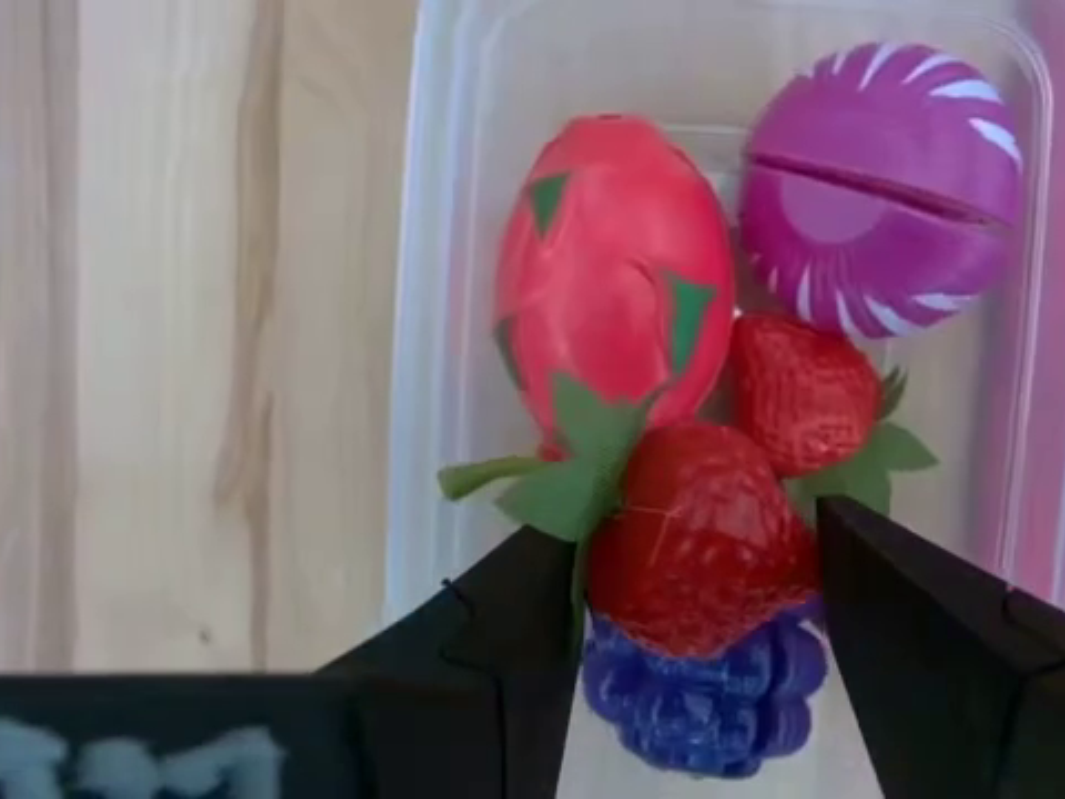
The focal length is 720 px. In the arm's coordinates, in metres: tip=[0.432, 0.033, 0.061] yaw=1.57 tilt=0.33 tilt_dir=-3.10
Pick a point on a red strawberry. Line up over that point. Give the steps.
Red strawberry: at (704, 564)
Spot straight below the gripper: (700, 525)
Gap right in the image ≈ -0.001 m
Gap up in the image ≈ -0.001 m
Image right, in the arm's axes = (cos(yaw), sin(yaw)) = (cos(1.57), sin(1.57)) = (0.001, 1.000)
Image up, in the arm's axes = (-sin(yaw), cos(yaw)) = (-1.000, 0.001)
Move = gap right × image right + gap up × image up = -0.001 × (0.001, 1.000) + (-0.001) × (-1.000, 0.001) = (0.001, -0.001) m
Goal = tip + move = (0.432, 0.033) + (0.001, -0.001) = (0.433, 0.032) m
Distance to move = √(0.001² + (-0.001)²) = 0.001 m
Lined up before the move (within 0.02 m)? 0.001 < 0.02, so yes
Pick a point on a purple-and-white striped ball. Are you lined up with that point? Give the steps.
Purple-and-white striped ball: at (881, 185)
Spot straight below the gripper: (700, 525)
Gap right in the image ≈ 0.033 m
Gap up in the image ≈ 0.057 m
Image right, in the arm's axes = (cos(yaw), sin(yaw)) = (cos(1.57), sin(1.57)) = (0.001, 1.000)
Image up, in the arm's axes = (-sin(yaw), cos(yaw)) = (-1.000, 0.001)
Move = gap right × image right + gap up × image up = 0.033 × (0.001, 1.000) + 0.057 × (-1.000, 0.001) = (-0.057, 0.033) m
Goal = tip + move = (0.432, 0.033) + (-0.057, 0.033) = (0.375, 0.066) m
Distance to move = √((-0.057)² + 0.033²) = 0.066 m
Lined up (within 0.02 m)? 0.066 ≥ 0.02, so no
